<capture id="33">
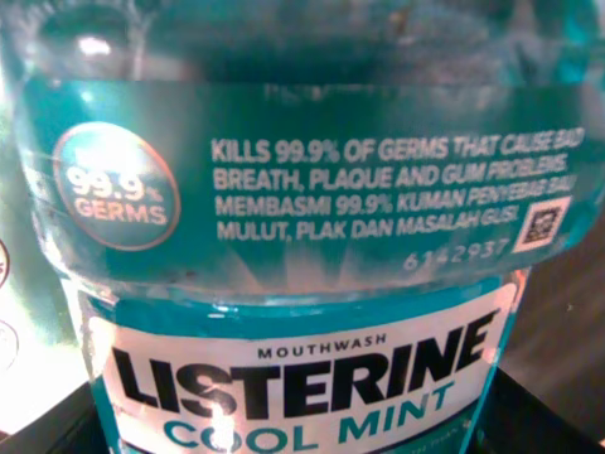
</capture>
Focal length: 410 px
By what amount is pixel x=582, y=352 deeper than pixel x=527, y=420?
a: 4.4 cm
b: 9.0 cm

b

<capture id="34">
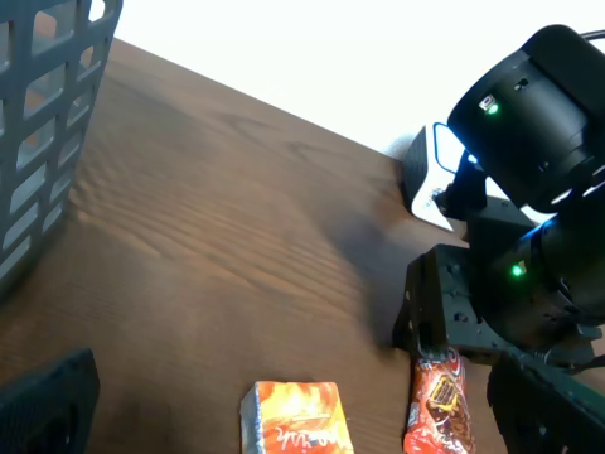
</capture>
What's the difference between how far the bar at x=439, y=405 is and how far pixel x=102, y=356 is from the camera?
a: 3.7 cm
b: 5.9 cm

b

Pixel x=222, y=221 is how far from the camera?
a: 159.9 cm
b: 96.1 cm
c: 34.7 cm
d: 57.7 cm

c

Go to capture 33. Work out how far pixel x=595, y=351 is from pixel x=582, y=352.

0.5 cm.

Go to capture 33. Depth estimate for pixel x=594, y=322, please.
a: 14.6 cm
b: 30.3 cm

a

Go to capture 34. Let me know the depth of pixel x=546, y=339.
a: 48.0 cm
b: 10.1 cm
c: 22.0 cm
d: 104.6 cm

c

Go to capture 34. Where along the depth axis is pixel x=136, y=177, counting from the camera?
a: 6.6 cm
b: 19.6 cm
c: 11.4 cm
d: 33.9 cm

d

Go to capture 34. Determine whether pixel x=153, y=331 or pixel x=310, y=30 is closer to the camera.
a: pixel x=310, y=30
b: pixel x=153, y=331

b

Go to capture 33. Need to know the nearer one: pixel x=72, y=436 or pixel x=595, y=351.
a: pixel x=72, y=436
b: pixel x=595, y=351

a

